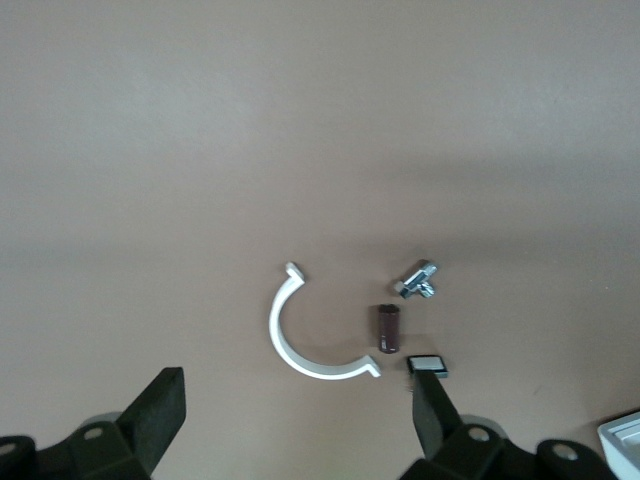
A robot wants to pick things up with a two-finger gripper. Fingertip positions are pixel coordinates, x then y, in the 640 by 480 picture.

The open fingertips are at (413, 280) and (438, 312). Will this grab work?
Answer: No

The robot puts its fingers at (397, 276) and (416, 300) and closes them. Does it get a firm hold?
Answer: Yes

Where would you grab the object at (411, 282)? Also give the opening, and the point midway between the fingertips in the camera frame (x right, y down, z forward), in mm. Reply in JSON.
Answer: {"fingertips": [[406, 265], [433, 297]], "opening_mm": 60, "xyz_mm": [129, 51, 518]}

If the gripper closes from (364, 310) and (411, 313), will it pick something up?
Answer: Yes

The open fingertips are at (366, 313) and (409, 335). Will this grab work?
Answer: Yes

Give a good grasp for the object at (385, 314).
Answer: [[371, 327], [404, 326]]

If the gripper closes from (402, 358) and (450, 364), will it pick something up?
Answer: Yes

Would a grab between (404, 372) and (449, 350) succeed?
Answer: No

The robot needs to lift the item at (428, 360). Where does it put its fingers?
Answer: [[424, 369], [429, 348]]

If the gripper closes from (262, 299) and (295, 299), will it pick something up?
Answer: No

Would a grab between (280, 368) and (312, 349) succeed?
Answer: Yes

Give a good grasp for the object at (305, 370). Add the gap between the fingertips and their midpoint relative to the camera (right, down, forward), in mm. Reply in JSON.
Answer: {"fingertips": [[279, 358], [297, 345]], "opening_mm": 33, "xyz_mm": [-49, 152, 546]}

